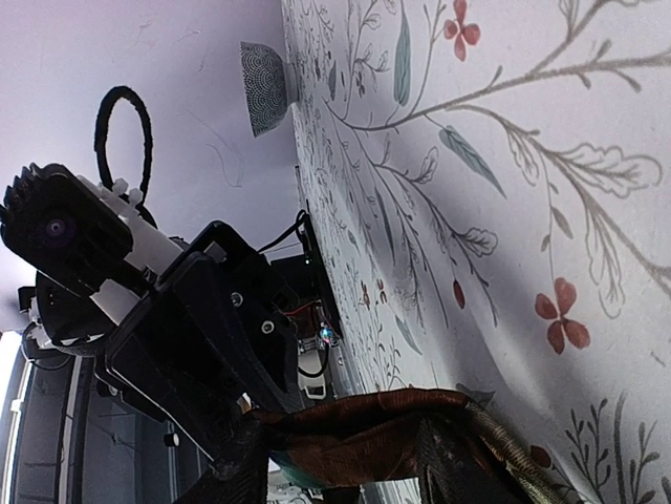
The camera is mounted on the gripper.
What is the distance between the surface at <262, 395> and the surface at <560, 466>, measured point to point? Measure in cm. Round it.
9
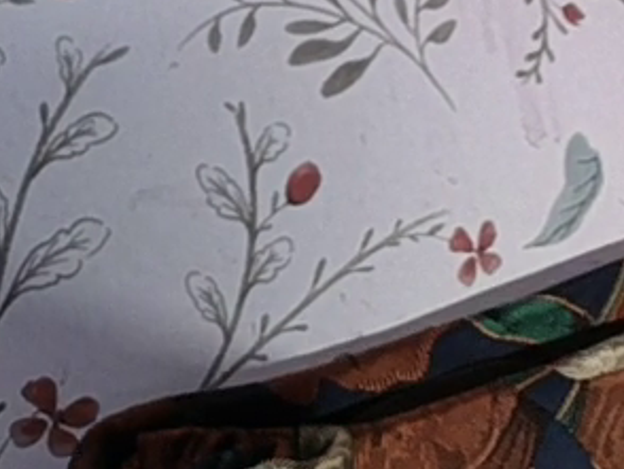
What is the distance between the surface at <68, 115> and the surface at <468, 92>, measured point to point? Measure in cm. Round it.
8
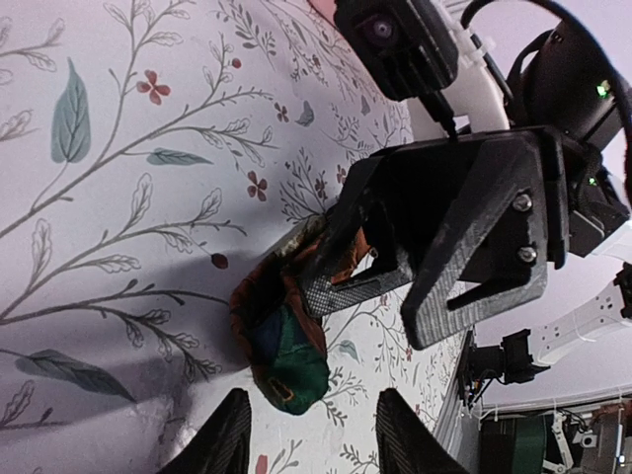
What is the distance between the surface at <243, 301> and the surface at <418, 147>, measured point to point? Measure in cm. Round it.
10
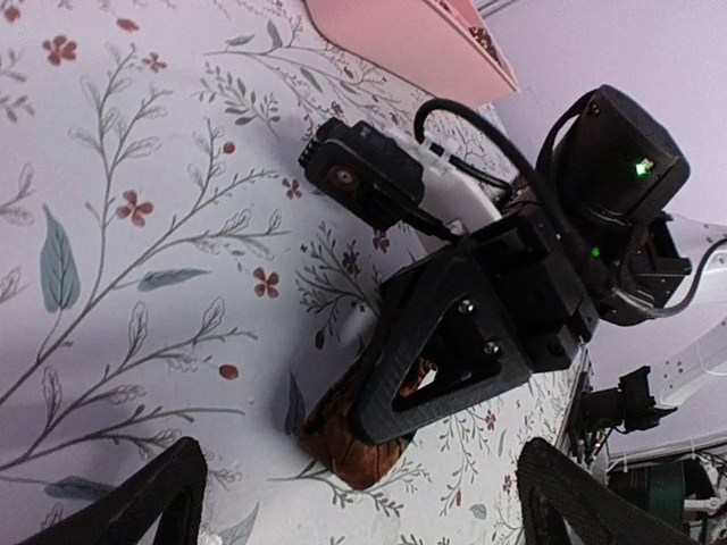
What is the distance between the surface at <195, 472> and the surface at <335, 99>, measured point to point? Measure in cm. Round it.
23
